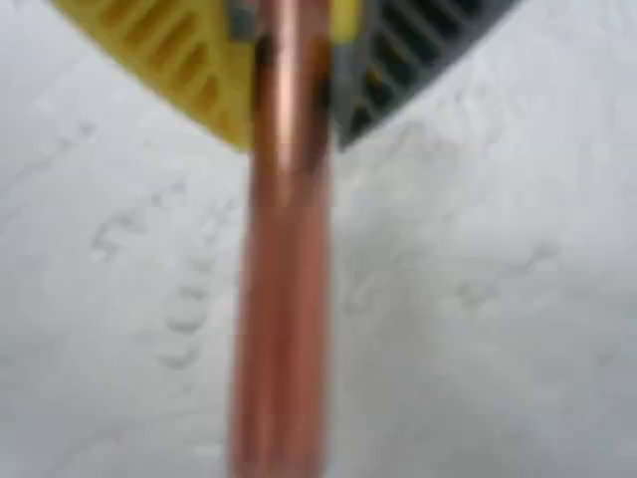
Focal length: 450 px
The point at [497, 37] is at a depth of 5.5 inches.
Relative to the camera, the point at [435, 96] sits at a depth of 5.8 inches.
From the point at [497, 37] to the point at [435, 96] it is 1.0 inches.
